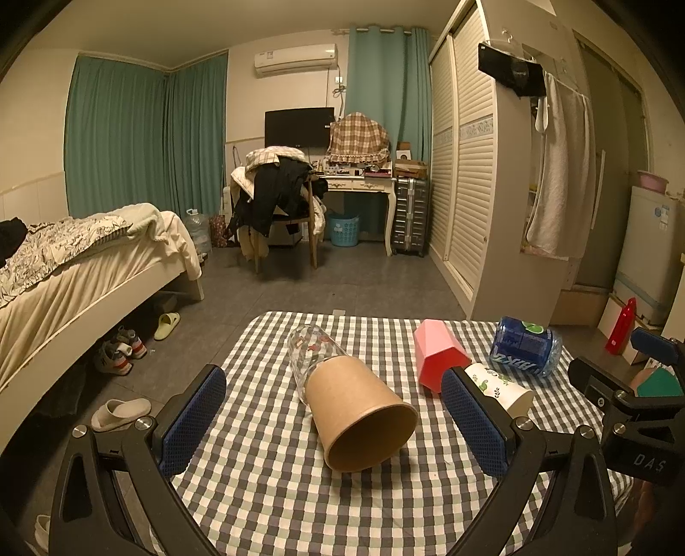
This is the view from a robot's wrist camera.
<question>I need to know: is the surface at 113,237 nearer the camera than the surface at 196,223 is? (yes/no)</question>
<answer>Yes.</answer>
<question>I need to know: is the surface at 204,460 nearer the camera than the surface at 313,247 is? (yes/no)</question>
<answer>Yes.</answer>
<question>I need to know: is the surface at 450,120 nearer the camera than the surface at 166,329 is? (yes/no)</question>
<answer>No.</answer>
